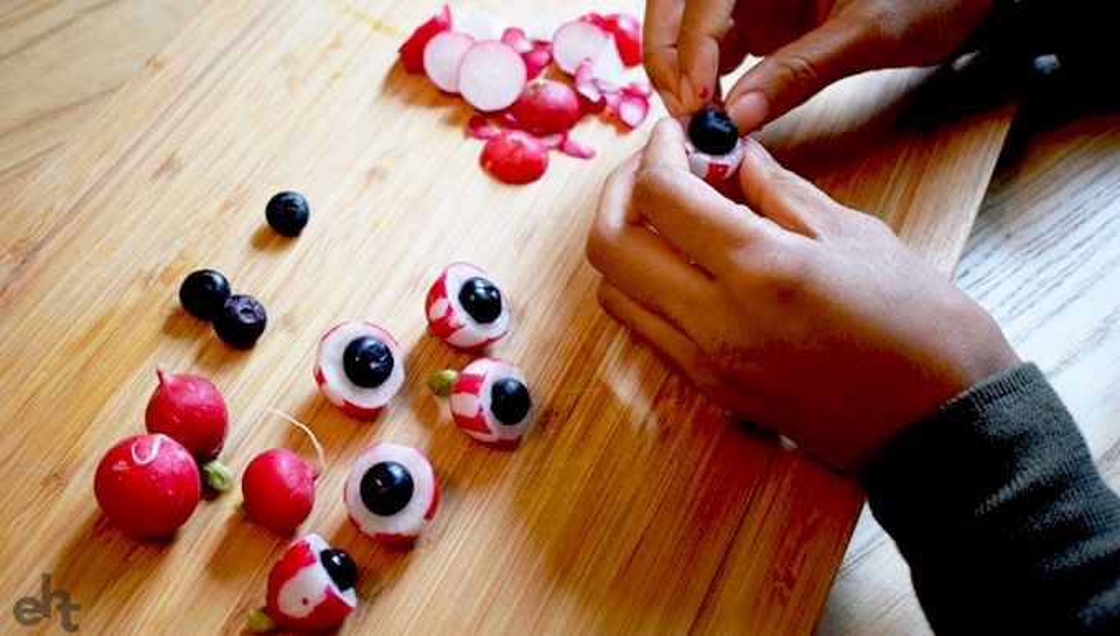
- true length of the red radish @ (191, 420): 1.3 in
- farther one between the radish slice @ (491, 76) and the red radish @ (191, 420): The radish slice
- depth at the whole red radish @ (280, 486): 14.3 in
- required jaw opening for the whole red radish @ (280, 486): 0.7 in
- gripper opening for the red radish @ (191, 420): 0.8 in
